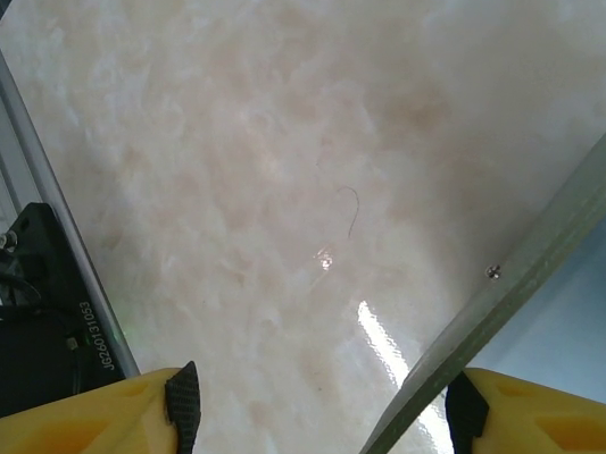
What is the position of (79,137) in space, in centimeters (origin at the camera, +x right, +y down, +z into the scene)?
(-13.7, -5.5, 27.6)

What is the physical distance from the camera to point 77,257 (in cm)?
27.5

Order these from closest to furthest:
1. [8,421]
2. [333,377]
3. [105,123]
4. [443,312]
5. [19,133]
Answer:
[8,421] < [443,312] < [333,377] < [105,123] < [19,133]

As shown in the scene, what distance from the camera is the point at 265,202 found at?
20.2 centimetres

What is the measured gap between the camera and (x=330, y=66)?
186 millimetres

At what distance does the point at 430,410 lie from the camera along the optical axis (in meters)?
0.163

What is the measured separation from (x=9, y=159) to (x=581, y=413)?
0.362 m

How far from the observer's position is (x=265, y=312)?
0.201 meters

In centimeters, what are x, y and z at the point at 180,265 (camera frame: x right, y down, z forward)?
(-6.2, 1.9, 22.9)

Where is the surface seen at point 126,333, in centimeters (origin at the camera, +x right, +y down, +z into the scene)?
(-9.7, 5.8, 24.9)

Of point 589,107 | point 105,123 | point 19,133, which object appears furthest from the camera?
point 19,133

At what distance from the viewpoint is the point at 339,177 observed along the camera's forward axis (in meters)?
0.183

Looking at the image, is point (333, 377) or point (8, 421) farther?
point (333, 377)

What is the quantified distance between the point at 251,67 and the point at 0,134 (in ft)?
0.741

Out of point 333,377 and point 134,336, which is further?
point 134,336

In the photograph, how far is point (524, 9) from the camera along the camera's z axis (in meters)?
0.147

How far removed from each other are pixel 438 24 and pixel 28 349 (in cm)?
24.5

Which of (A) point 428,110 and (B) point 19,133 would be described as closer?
(A) point 428,110

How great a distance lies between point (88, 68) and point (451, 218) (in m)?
0.236

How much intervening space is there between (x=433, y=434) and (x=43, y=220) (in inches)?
9.88

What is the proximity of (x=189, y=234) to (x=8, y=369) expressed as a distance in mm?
108

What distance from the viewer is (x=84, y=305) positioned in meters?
0.262

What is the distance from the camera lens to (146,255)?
0.242m
